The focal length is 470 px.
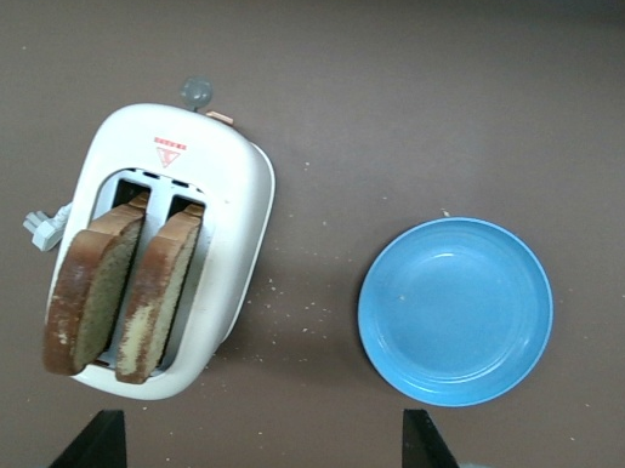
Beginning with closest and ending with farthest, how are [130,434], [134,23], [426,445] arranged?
[426,445], [134,23], [130,434]

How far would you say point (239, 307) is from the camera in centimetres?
48.2

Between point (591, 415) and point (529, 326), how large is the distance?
0.132 meters

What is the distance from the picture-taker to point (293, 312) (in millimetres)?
505

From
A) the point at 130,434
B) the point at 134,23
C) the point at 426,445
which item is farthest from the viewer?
the point at 130,434

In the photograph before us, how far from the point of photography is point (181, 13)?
0.481 metres

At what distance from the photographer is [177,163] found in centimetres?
33.2

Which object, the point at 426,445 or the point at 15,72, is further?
the point at 15,72

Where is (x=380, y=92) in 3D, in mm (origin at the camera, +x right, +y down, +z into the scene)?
(70, -146, 491)

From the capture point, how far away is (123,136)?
330 mm

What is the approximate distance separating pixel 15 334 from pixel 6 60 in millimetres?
293

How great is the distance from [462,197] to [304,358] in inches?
9.51

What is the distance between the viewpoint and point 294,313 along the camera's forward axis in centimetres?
50.5

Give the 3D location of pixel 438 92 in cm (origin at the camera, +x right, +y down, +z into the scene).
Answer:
(13.0, -14.6, 49.3)

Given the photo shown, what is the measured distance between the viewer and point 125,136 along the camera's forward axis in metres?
0.330

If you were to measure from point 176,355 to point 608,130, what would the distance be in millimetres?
481

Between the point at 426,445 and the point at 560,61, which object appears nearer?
the point at 426,445

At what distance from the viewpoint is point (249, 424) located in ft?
1.683

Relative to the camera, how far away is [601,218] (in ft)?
1.660

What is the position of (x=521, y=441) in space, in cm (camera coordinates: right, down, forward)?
(23.1, 23.0, 52.1)

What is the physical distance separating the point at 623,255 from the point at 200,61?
49.1 cm

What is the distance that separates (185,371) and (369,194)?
0.856 ft

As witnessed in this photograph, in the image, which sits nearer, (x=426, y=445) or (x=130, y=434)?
(x=426, y=445)
